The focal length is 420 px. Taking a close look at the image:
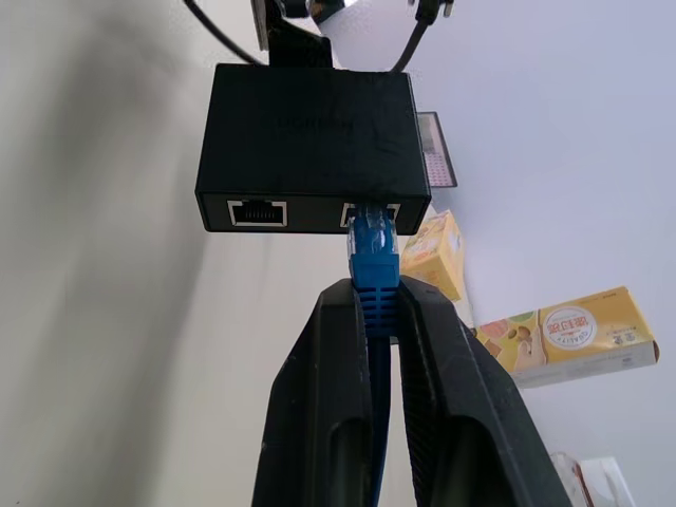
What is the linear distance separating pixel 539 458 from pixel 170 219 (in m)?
0.20

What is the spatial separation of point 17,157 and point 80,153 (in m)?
0.03

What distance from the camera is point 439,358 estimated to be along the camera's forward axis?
6.5cm

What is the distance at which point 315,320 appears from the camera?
2.97 inches

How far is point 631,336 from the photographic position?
458 millimetres

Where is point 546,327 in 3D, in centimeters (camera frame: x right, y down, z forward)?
(27.0, 9.3, 52.2)

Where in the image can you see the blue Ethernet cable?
(374, 264)

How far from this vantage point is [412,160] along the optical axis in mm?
122

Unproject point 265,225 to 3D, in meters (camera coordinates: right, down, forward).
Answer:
(-0.020, -0.008, 0.123)

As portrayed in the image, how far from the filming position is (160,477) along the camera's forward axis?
0.16 m

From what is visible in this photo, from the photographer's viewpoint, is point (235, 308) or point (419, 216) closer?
point (419, 216)

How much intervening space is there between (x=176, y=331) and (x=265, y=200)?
10.6 centimetres

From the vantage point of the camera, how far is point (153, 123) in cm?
22.8

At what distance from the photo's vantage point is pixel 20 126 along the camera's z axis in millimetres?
159

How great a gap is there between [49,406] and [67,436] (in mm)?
12

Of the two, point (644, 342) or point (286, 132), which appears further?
point (644, 342)

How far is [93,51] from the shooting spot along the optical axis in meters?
0.21
